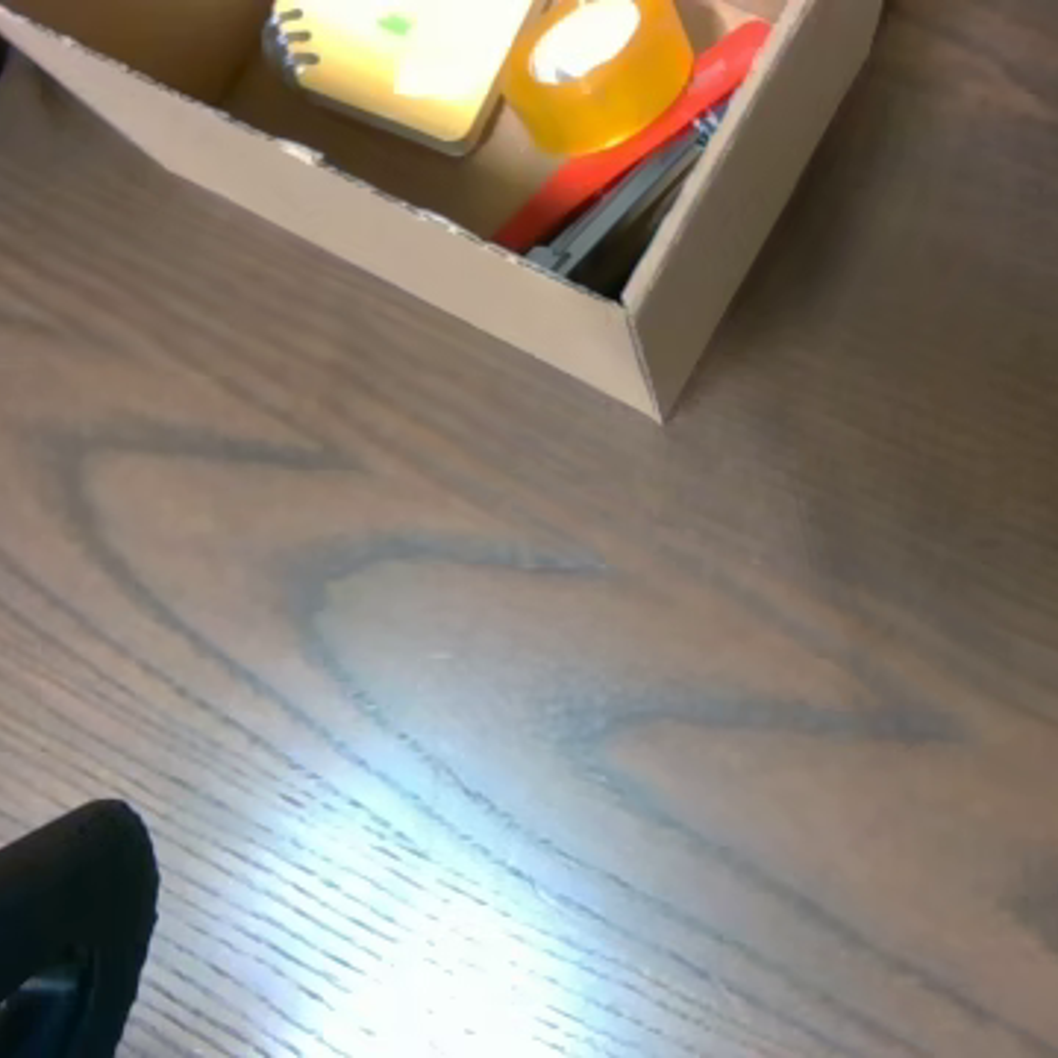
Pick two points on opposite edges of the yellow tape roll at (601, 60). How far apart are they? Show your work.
True span ≈ 5.2 cm
Edge pixels: (506, 77), (689, 77)
Span in the image = 689 - 506 = 183 px
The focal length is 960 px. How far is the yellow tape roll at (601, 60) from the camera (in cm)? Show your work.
Depth = focal length × true span / span in the image = 960 × 5.2 / 183 = 27.3 cm
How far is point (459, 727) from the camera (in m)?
0.29
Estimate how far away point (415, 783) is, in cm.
28.6
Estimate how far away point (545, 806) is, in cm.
28.1
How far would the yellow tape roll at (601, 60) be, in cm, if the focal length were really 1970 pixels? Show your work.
Depth = focal length × true span / span in the image = 1970 × 5.2 / 183 = 56.0 cm
